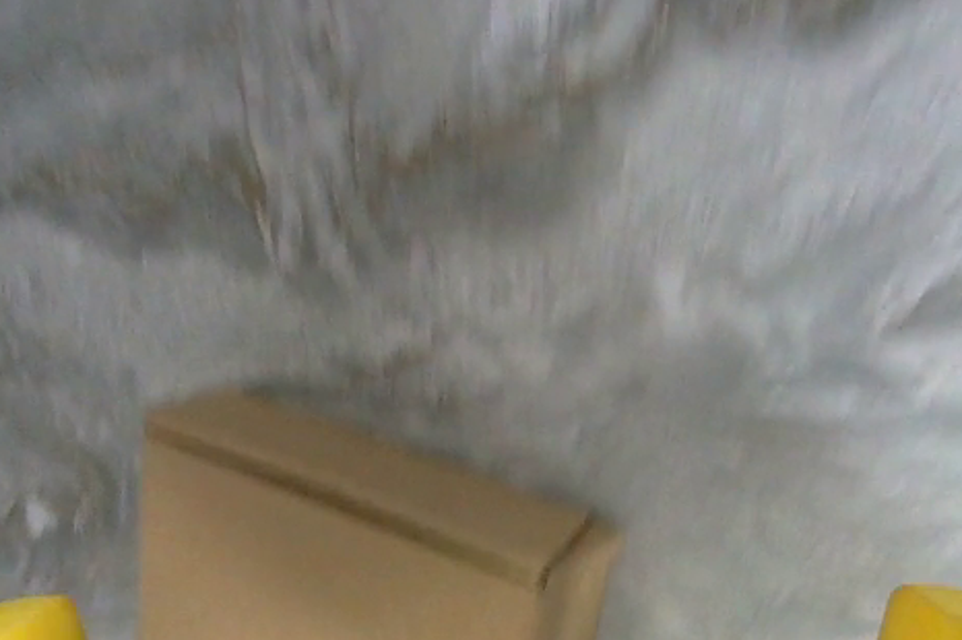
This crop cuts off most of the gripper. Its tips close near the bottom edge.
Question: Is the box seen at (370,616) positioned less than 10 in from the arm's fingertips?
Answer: yes

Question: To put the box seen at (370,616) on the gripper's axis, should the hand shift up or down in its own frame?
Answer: down

